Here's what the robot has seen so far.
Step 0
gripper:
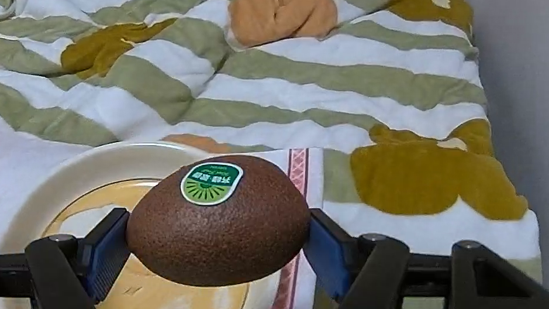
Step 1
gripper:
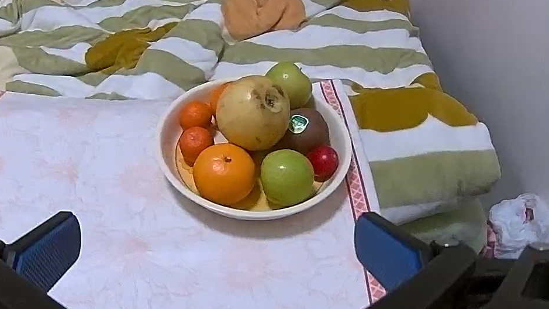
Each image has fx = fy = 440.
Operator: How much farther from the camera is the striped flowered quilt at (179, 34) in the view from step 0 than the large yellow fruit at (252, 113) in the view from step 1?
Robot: 36.2 cm.
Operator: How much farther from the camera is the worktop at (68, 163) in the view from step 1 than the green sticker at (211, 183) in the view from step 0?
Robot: 33.2 cm.
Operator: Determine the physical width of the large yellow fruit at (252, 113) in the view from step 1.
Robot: ~7.1 cm.
